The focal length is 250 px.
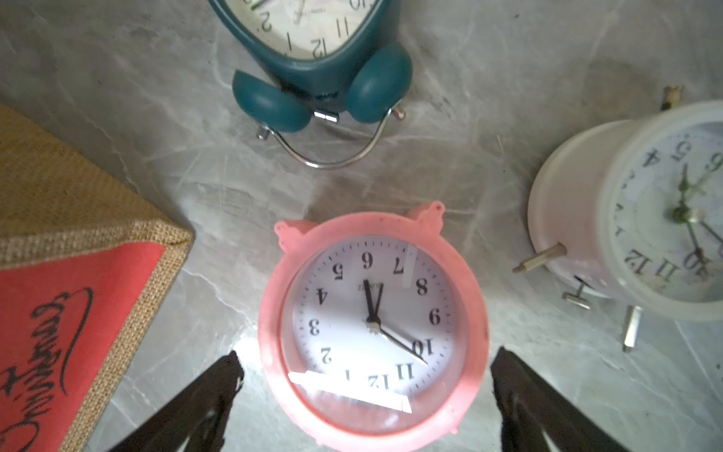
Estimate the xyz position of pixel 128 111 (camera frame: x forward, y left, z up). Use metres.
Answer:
(0.158, 0.144, 0.066)

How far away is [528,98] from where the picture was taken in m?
0.14

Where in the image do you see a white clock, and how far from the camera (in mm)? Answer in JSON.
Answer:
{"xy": [626, 211], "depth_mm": 110}

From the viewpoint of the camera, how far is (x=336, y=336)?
11.9 cm

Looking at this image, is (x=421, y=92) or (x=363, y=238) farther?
(x=421, y=92)

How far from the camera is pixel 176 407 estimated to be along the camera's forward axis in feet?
0.24

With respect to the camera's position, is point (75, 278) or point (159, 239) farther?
point (159, 239)

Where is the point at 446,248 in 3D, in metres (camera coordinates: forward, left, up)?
(0.110, -0.038, -0.010)

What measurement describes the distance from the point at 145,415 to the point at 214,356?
2.36 inches

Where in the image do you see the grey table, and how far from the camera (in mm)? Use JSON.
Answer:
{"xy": [156, 156], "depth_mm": 158}

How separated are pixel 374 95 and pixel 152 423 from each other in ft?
0.41

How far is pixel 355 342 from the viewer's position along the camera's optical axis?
0.391ft

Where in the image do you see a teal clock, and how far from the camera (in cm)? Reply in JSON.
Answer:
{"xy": [324, 58], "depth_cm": 9.9}

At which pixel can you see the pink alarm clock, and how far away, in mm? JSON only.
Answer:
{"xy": [372, 324], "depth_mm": 119}

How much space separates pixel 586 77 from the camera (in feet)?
0.47

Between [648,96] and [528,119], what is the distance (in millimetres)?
66

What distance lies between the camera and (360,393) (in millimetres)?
117

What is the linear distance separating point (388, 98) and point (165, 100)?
14.1 cm

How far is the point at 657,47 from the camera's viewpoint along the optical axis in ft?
0.46

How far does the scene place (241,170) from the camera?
0.15 m
